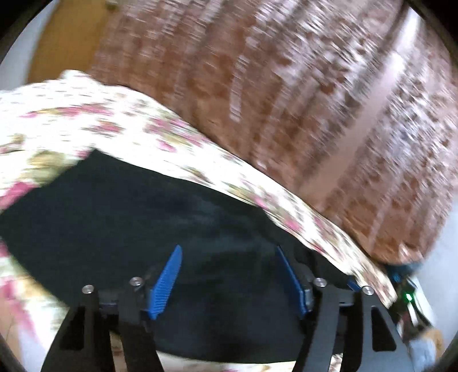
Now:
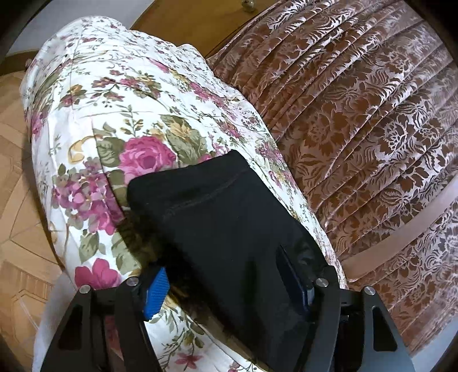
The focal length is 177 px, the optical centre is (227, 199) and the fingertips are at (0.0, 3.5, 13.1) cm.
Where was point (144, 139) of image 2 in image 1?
[14, 186]
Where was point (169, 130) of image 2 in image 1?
[34, 167]
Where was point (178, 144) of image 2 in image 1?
[41, 174]
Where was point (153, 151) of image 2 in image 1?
[19, 191]
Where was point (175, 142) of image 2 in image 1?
[39, 174]
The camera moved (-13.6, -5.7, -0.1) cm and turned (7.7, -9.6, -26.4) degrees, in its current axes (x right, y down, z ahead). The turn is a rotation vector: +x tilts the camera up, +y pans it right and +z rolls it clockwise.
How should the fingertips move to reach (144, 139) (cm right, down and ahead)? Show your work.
In image 1: (14, 186)
Lens distortion: too large to triangulate
Depth ≈ 13.7 cm
Right of the camera ≈ -7.2 cm
Down from the camera ≈ -5.3 cm
From the fingertips = (right, down, depth) - fingertips = (-7.2, -5.3, 13.7) - (0.0, 3.5, 13.1) = (-7.2, -8.8, 0.6) cm
Between the fingers? no
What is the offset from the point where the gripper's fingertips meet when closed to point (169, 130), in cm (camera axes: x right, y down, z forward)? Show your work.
In image 1: (34, 167)
Lens distortion: too large to triangulate
Depth ≈ 17.2 cm
Right of the camera ≈ -6.3 cm
Down from the camera ≈ -7.5 cm
From the fingertips = (right, down, depth) - fingertips = (-6.3, -7.5, 17.2) - (0.0, 3.5, 13.1) = (-6.3, -11.0, 4.1) cm
Between the fingers? no
